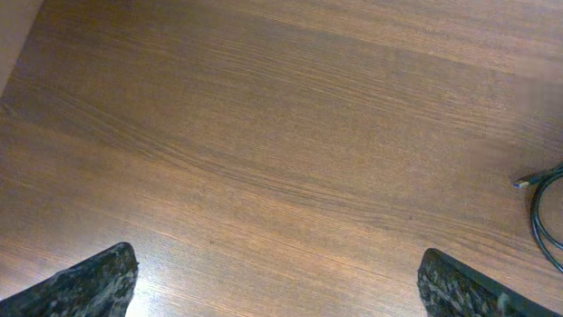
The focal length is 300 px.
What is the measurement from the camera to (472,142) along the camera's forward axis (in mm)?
423

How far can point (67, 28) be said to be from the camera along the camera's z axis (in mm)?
521

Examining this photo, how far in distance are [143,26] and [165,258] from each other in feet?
1.27

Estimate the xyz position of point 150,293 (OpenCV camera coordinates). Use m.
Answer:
(-0.191, 0.197, 0.427)

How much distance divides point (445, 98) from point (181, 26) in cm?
44.2

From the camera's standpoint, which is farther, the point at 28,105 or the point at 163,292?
the point at 28,105

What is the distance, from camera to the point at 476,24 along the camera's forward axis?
0.45 meters

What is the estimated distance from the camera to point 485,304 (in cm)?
6.7

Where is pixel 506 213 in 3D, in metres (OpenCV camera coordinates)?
(0.312, 0.077, 0.402)

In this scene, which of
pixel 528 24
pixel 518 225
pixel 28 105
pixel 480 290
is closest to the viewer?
pixel 480 290

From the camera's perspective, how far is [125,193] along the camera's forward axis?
1.499 ft

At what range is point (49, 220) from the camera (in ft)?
1.51

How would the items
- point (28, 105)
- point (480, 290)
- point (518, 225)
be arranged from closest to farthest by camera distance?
1. point (480, 290)
2. point (518, 225)
3. point (28, 105)

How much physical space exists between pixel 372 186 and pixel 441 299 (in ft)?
1.15

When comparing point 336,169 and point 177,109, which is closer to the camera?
point 336,169

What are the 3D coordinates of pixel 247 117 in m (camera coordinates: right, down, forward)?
(-0.054, -0.064, 0.461)

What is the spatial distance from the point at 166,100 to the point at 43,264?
313 mm

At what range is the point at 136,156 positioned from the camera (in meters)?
0.47

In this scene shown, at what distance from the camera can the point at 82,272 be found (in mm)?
71

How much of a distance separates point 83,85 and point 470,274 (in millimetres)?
591

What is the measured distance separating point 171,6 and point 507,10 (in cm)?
54.8

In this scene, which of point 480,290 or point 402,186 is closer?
point 480,290

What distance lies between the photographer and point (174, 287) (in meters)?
0.43
